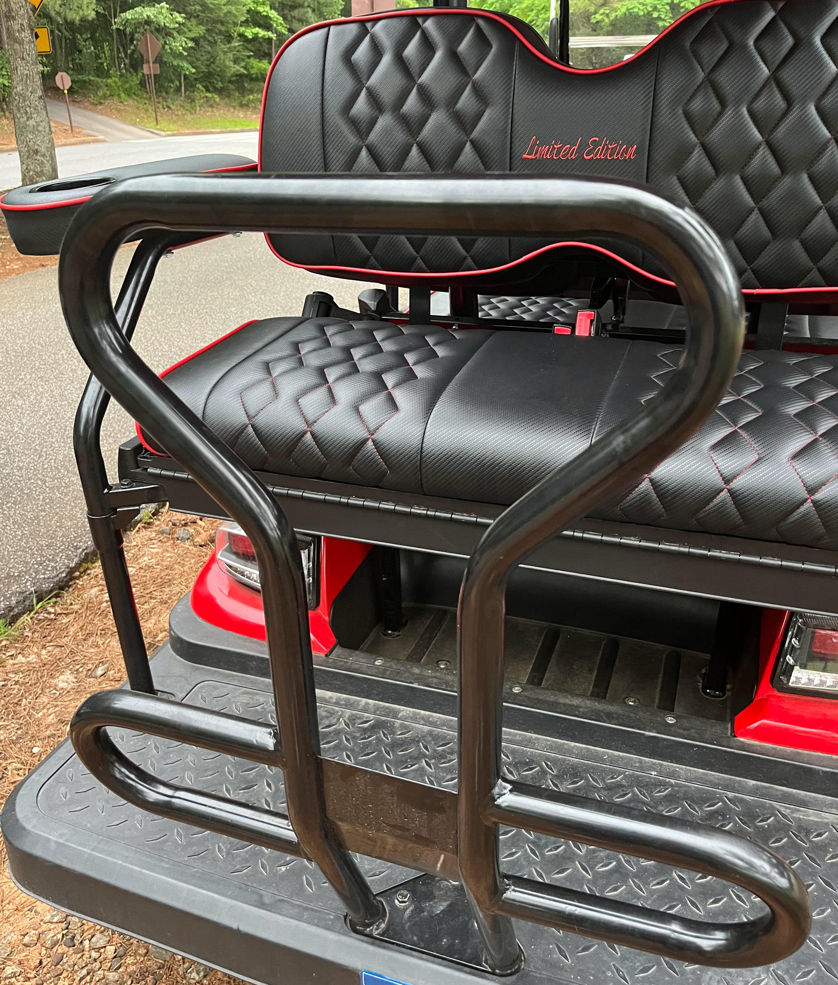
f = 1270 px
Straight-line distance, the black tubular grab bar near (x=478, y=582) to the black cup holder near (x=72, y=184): 0.74 m.
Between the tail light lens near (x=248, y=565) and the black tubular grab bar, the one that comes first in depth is the black tubular grab bar.
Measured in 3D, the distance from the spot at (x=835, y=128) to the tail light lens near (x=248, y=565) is 0.86 m.
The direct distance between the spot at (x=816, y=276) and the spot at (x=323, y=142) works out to 0.67 m.
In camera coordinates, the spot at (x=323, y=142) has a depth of 1.70 m.
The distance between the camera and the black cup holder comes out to 1.39 m.
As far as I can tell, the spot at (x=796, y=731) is 1.30 m from the camera.
